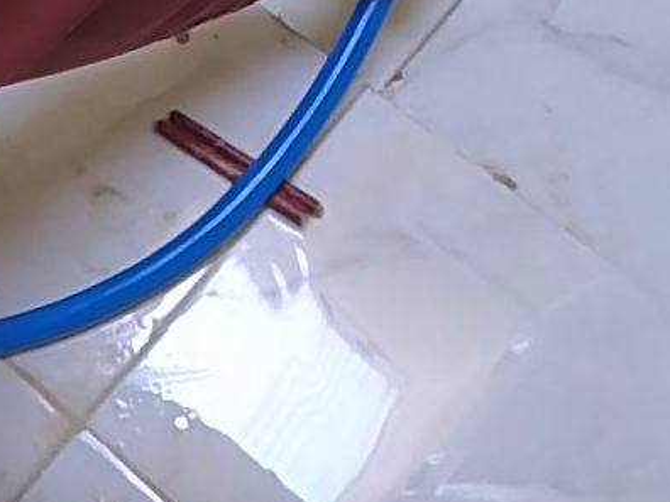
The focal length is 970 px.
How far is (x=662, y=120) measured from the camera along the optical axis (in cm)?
61.0

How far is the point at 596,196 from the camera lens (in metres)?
0.59

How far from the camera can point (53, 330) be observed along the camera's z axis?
0.50 m

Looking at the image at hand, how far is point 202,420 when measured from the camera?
51.2cm

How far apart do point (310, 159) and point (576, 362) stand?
0.586 feet

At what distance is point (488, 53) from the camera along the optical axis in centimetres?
61.2

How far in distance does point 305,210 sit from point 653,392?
206mm

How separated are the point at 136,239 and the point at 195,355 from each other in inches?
2.84

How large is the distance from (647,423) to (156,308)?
10.35 inches

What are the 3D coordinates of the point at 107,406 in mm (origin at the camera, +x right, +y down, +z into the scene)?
(-120, 80, 507)

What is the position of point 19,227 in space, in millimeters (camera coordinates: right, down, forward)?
(-176, -13, 526)

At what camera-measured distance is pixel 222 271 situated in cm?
52.9

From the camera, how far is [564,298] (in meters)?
0.55

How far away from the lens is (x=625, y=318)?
551mm

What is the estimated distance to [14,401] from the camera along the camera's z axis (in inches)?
19.81

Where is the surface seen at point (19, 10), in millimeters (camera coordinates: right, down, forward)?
(-120, -91, 354)
